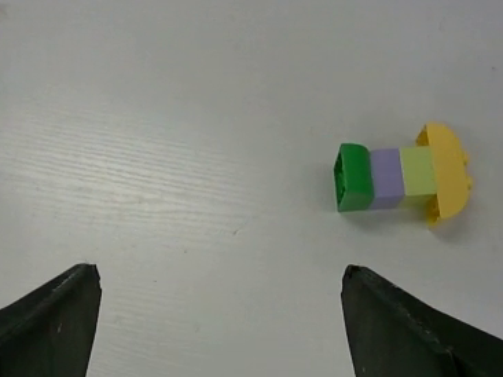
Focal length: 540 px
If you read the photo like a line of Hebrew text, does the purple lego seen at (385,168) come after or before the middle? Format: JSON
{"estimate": "before"}
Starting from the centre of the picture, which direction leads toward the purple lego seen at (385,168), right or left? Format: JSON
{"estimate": "right"}
